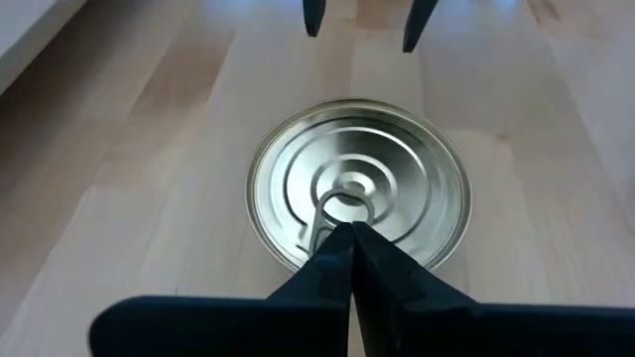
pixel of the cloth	Not in this picture.
the surface at [249, 254] range from camera	15.3 centimeters.
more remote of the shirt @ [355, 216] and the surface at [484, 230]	Not in this picture.
spatial distance the surface at [402, 303] to the surface at [420, 172]	7.4 centimeters.
